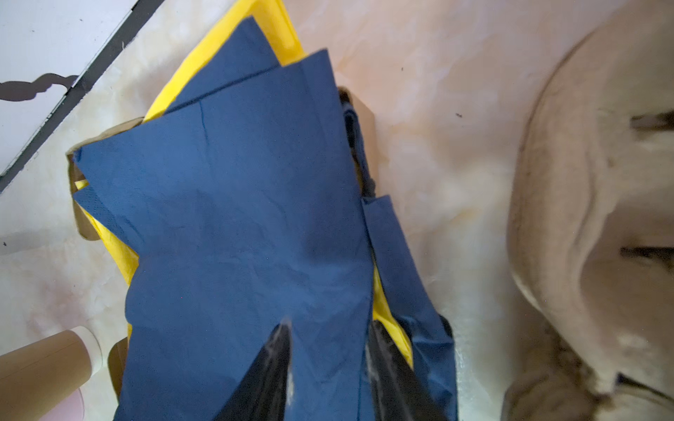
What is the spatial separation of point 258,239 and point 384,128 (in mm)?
92

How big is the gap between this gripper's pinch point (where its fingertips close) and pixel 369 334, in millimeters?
18

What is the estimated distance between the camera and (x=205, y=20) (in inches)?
6.88

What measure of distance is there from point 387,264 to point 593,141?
0.068m

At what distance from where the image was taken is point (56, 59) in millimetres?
242

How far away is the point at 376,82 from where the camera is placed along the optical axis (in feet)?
0.451

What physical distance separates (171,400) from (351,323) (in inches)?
5.64

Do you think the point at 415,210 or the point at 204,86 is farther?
the point at 415,210

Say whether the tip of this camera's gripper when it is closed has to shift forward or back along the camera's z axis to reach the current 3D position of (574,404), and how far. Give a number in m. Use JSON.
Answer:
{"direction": "back", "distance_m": 0.018}

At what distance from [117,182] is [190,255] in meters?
0.069

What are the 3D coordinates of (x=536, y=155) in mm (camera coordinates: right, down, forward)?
(65, -13, 73)

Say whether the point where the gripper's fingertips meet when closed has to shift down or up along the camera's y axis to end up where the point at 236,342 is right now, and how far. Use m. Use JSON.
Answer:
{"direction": "down", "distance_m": 0.027}

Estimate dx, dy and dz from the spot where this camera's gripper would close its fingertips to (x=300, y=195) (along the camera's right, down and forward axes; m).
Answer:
(-0.010, -0.052, 0.004)

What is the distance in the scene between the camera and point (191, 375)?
5.93 inches

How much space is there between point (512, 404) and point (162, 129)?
19.4cm

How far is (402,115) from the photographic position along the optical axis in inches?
5.32

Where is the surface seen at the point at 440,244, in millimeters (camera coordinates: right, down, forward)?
(65, 24, 137)

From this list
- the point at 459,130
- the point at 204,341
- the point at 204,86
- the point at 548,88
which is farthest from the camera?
the point at 204,341

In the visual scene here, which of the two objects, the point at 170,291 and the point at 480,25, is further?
the point at 170,291

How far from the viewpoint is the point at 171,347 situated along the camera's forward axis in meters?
0.157

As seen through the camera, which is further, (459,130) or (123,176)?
(123,176)

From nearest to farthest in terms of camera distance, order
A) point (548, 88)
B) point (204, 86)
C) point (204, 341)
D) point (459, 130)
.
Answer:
1. point (548, 88)
2. point (204, 86)
3. point (459, 130)
4. point (204, 341)

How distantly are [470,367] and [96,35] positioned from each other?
41.0 centimetres

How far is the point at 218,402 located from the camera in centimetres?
14.2

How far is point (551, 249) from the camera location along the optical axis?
70 millimetres

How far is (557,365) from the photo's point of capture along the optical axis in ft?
0.284

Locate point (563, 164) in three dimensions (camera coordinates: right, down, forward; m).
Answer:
(0.068, -0.009, 0.068)
